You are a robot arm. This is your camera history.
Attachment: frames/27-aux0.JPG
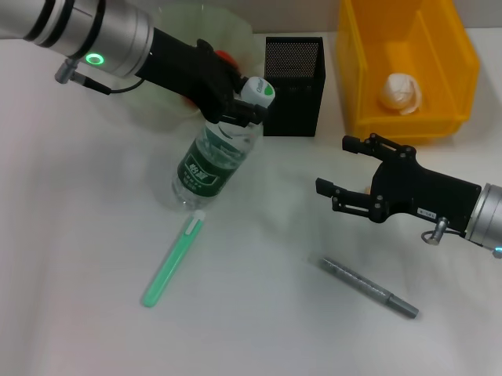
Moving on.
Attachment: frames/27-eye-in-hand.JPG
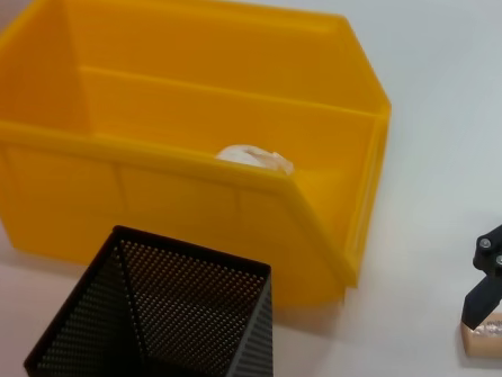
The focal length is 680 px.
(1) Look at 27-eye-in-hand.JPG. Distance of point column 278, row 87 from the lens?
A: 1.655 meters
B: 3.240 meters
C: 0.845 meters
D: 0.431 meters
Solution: D
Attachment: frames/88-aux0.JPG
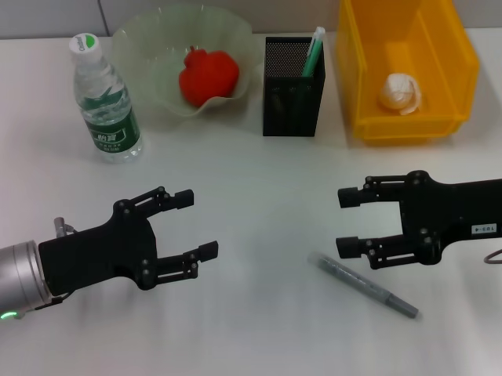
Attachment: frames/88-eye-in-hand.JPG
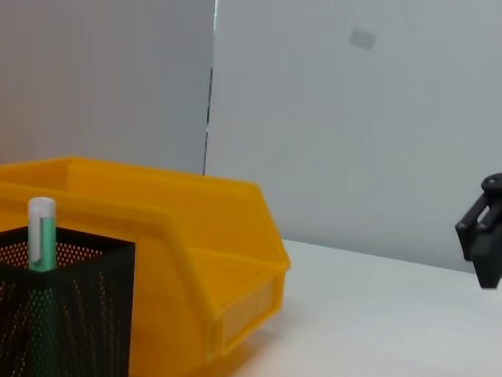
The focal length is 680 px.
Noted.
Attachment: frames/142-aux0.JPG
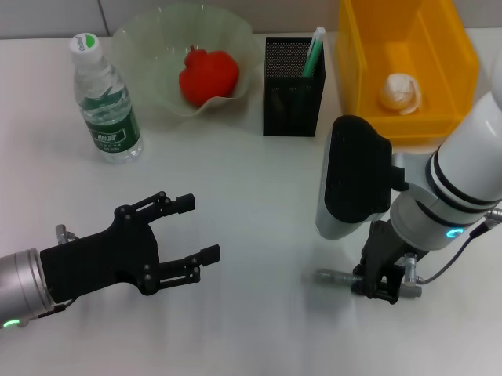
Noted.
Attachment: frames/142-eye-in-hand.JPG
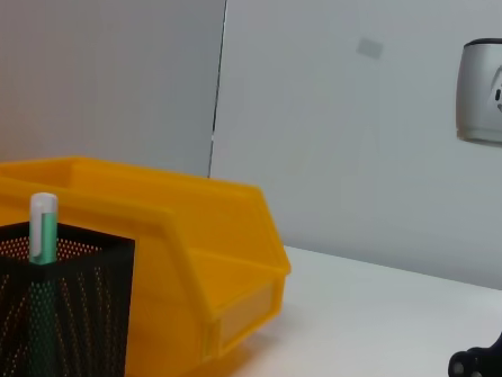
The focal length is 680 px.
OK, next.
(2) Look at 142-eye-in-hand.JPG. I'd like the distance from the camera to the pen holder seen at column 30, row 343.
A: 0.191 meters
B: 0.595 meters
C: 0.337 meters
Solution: C
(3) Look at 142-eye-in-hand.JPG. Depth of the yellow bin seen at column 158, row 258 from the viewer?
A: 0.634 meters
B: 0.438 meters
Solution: B
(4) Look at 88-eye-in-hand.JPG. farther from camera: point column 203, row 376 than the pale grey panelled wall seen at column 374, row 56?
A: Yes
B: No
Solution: B
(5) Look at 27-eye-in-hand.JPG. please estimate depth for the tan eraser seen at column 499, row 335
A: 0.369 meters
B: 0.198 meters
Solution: A
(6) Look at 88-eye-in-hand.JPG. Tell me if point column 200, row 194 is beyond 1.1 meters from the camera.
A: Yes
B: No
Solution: B
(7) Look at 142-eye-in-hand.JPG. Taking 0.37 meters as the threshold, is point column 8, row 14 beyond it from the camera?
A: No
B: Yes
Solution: B
